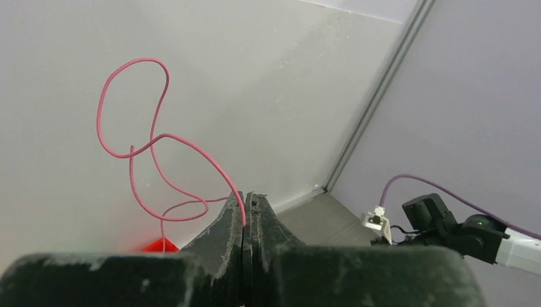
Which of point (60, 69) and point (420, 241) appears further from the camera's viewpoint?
point (420, 241)

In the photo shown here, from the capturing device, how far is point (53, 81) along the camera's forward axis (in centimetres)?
37.2

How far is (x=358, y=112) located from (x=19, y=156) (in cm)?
86.8

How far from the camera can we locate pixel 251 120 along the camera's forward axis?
67.9cm

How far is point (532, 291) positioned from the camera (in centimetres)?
83.4

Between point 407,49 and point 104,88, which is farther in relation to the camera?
point 407,49

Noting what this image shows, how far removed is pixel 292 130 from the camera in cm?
81.4

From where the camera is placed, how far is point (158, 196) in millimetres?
614

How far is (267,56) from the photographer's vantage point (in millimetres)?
602

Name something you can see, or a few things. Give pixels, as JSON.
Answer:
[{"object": "single pink cable", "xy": [155, 138]}]

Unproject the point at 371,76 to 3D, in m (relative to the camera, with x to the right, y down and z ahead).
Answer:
(0.284, -0.219, 0.933)

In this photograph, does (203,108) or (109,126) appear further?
(203,108)

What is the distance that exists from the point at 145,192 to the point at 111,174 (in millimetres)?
89

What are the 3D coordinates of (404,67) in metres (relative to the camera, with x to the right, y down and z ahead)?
(0.383, -0.247, 0.945)

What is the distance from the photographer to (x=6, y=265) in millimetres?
467

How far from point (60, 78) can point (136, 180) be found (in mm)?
226

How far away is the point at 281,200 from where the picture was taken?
101.2 centimetres

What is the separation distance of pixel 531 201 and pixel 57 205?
100.9cm
